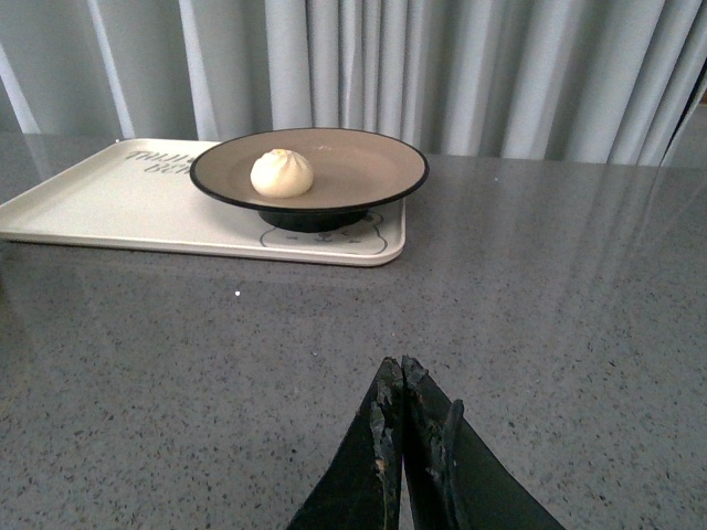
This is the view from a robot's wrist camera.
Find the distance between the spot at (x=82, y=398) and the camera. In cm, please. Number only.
24
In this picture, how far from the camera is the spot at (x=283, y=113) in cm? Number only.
61
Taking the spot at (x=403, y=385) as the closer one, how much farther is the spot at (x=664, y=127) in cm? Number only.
49
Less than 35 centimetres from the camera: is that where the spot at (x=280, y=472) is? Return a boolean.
true
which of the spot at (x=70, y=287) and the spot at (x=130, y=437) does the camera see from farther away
spot at (x=70, y=287)
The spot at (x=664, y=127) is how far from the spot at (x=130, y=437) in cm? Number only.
69
